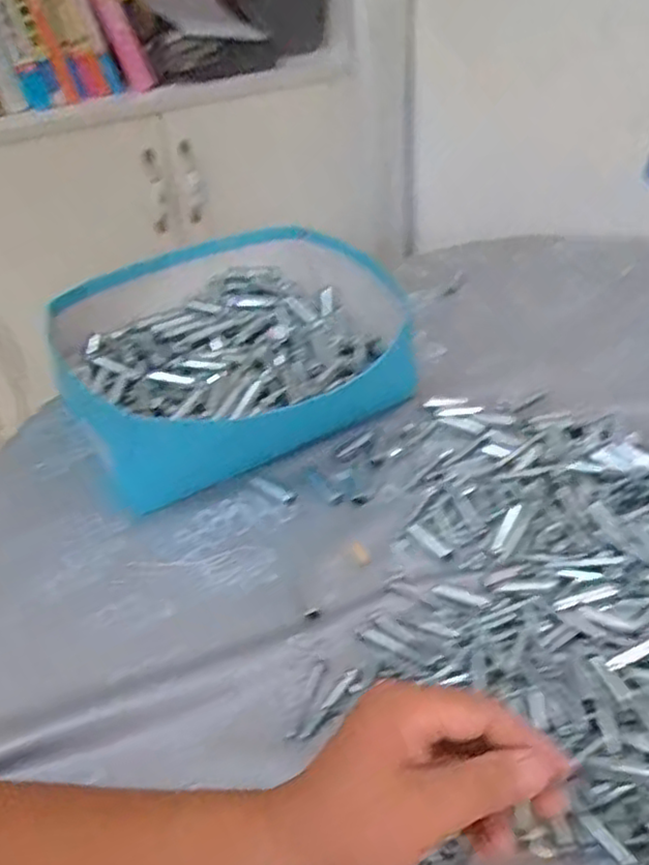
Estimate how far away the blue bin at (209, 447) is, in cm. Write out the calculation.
Opposite edges: (73, 418), (397, 284)
True span ≈ 32.0 cm
Span in the image = √((397 − 73)² + (418 − 284)²) = 351 px
Focal length ≈ 720 px
Distance from the camera = focal length × true span ÷ span in the image = 720 × 32.0 ÷ 351 = 65.6 cm
